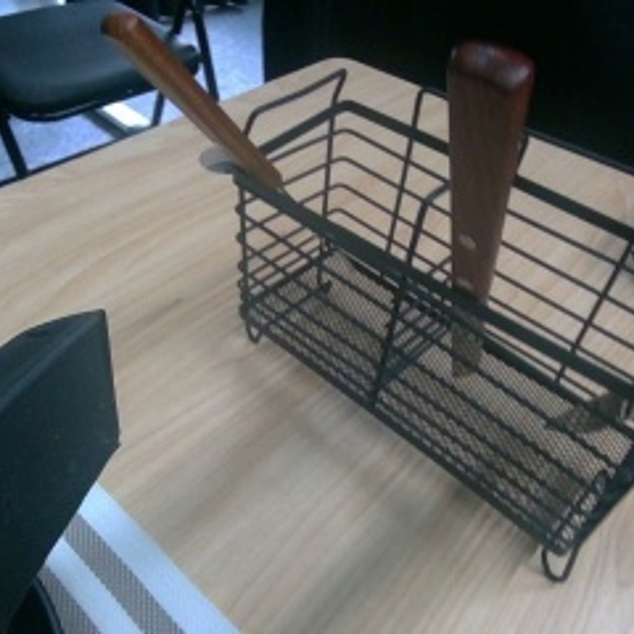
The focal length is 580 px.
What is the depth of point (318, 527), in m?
0.27
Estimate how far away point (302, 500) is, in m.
0.28
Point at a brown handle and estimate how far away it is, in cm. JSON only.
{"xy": [484, 159], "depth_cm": 13.2}
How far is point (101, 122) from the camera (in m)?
1.68
